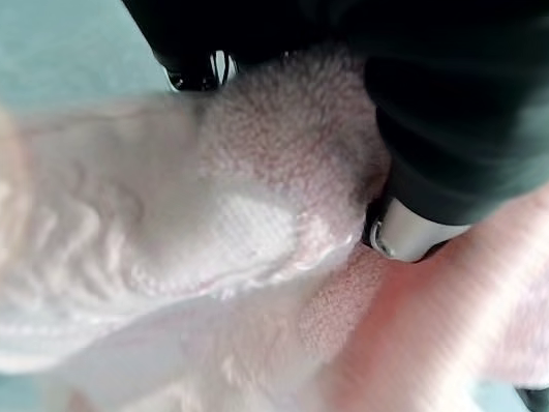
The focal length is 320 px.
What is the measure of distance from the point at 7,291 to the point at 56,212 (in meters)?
0.05

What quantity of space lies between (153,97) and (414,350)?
5.79 inches

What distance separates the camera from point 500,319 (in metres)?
0.11

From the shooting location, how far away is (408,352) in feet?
0.40

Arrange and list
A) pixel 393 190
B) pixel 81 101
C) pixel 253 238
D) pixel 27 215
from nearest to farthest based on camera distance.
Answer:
pixel 393 190 → pixel 253 238 → pixel 27 215 → pixel 81 101

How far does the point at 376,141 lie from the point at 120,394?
0.31 m

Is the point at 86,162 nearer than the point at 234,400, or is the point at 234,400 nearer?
the point at 86,162

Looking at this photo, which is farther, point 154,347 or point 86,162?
point 154,347

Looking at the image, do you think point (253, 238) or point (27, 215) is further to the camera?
point (27, 215)

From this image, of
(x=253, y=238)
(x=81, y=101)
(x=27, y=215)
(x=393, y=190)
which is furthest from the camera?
(x=81, y=101)

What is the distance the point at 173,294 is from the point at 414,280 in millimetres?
109

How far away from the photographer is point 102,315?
172 mm

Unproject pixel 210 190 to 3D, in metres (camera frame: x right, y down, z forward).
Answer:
(-0.024, -0.006, 0.123)

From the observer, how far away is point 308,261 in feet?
0.41

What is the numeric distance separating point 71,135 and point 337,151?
0.414ft

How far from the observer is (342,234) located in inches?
4.57

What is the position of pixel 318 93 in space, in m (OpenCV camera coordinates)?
(0.013, -0.032, 0.093)

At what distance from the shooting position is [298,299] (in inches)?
5.98

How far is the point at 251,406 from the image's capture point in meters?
0.21

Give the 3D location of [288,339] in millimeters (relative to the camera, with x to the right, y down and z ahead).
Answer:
(8, 68, 164)

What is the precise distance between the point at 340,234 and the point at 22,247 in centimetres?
15.5

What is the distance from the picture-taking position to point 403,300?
12.1cm

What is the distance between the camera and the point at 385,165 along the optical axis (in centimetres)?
10.3
